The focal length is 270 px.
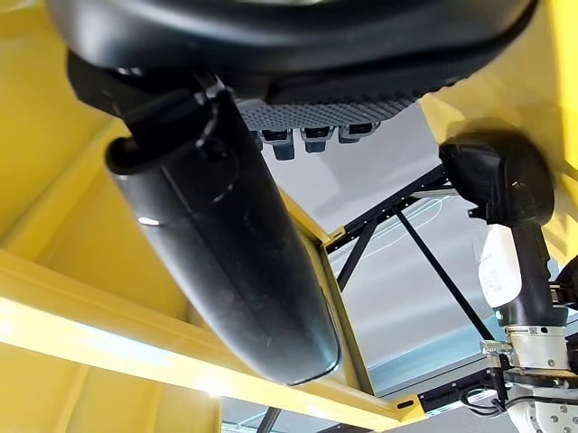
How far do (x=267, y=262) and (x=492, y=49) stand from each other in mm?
84

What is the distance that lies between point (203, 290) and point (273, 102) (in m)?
0.06

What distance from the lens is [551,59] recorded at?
12.9 cm

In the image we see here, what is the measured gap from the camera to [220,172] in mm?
61

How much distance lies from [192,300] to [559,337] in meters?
0.35

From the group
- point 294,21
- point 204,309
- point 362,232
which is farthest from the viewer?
point 362,232

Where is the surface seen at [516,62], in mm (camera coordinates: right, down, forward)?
(125, -88, 150)

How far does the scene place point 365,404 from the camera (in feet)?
1.27

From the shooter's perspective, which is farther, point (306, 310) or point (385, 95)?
point (306, 310)

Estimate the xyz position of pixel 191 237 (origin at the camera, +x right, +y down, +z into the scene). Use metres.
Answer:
(-0.026, 0.004, 0.073)

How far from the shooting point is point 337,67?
0.198 ft

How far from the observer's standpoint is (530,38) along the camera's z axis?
13.2cm

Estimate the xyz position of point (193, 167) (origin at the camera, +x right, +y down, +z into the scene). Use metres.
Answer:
(-0.020, -0.012, 0.058)

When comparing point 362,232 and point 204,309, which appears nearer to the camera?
point 204,309

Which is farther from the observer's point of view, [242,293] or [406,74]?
[242,293]

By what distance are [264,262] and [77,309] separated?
0.14m

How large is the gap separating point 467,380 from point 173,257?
69.6 centimetres

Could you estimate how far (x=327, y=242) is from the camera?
0.78 metres

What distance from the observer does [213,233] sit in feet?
0.28

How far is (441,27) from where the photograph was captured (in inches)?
2.22

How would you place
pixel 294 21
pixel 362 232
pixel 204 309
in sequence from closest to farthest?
pixel 294 21 → pixel 204 309 → pixel 362 232

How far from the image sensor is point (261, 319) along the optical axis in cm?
10.6
